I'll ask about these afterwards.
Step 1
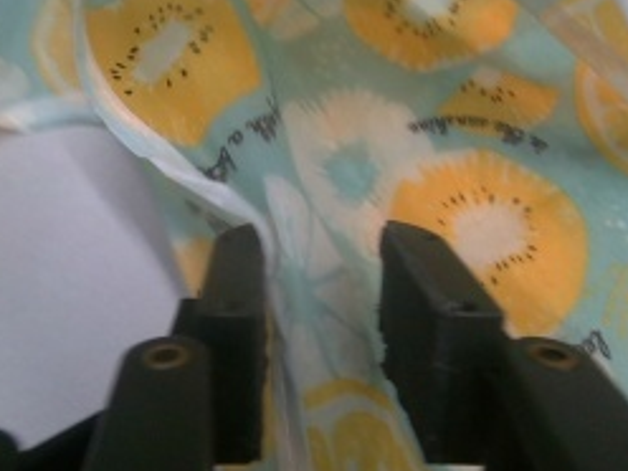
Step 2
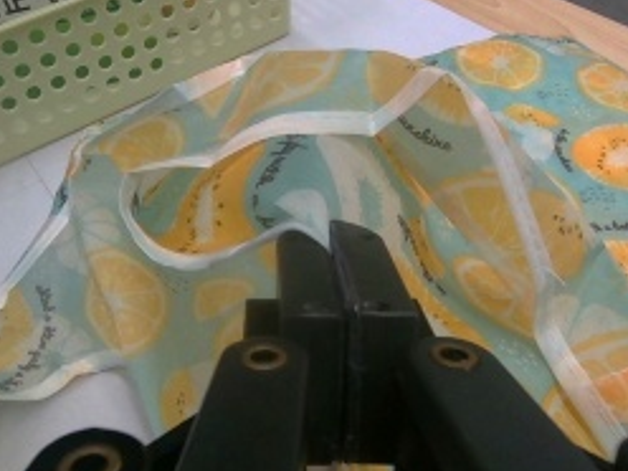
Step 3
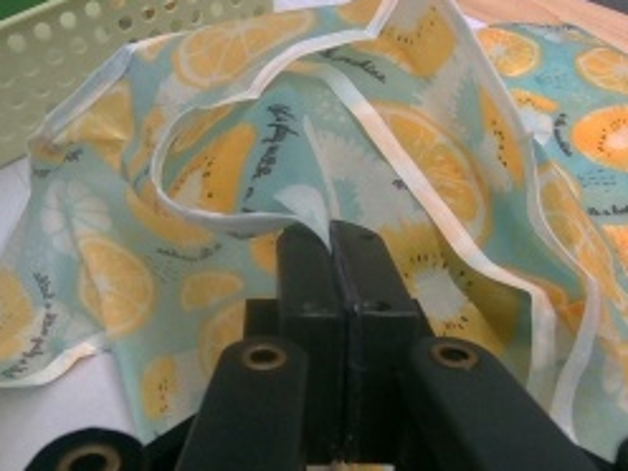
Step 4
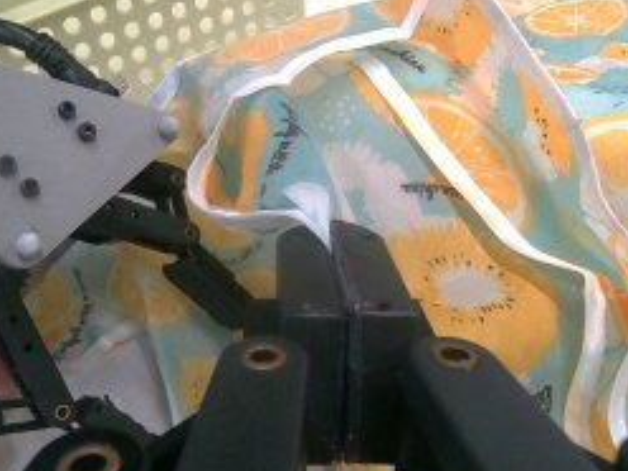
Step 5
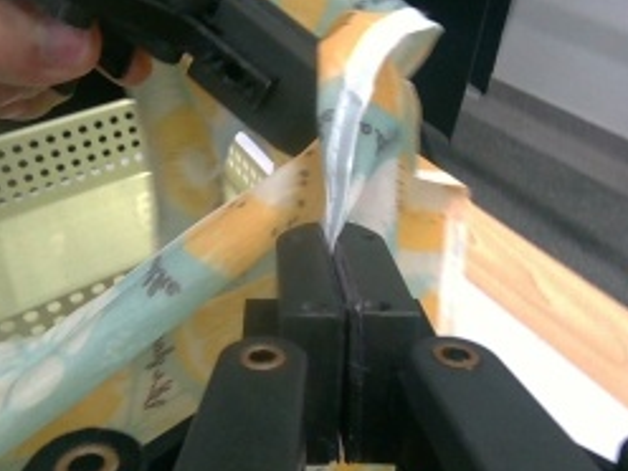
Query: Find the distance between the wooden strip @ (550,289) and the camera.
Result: About 48.9 centimetres.
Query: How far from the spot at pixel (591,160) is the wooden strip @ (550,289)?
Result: About 143.6 centimetres.
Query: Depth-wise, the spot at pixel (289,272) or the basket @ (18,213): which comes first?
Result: The spot at pixel (289,272).
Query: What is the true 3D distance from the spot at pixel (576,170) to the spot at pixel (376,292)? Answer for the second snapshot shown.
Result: About 25.4 centimetres.
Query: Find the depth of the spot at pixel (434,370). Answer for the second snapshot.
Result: About 7.0 centimetres.
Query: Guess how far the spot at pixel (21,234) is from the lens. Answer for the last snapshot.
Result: About 48.9 centimetres.
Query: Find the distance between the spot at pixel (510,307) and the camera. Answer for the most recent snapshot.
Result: About 47.3 centimetres.
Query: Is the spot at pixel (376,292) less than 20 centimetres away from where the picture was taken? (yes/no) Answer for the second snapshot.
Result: Yes.
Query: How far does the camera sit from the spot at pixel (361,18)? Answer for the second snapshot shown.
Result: About 41.4 centimetres.
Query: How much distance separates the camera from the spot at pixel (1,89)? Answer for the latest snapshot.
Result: About 16.9 centimetres.
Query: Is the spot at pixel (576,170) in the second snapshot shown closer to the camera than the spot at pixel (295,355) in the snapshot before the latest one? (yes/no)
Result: No.
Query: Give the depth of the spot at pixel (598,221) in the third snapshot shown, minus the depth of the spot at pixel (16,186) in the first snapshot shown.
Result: 12.9 centimetres.
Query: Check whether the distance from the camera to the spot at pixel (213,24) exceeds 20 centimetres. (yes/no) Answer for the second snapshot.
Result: Yes.
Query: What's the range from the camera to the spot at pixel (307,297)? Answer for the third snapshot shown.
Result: About 8.7 centimetres.
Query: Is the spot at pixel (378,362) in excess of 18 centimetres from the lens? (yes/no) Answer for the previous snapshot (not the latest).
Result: No.
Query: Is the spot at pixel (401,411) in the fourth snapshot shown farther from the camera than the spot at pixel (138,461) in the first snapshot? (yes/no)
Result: Yes.
